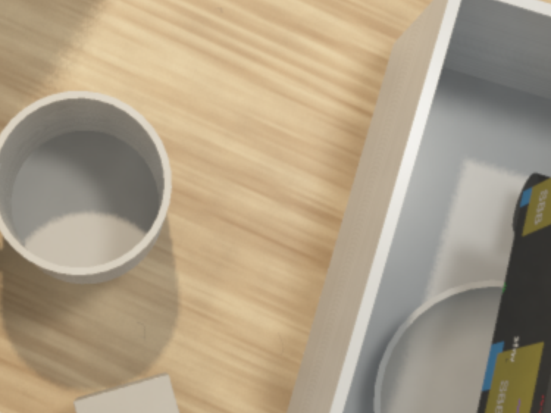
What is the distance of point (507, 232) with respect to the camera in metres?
0.645

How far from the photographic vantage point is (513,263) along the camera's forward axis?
54.6cm

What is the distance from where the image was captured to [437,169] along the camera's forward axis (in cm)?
64.4

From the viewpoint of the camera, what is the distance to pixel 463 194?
0.644m

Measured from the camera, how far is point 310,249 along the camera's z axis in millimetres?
636

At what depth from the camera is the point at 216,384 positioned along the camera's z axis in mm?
623

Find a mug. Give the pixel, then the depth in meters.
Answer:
[71,184], 0.621 meters

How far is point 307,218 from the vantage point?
2.090 ft

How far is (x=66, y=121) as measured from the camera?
59.3 centimetres
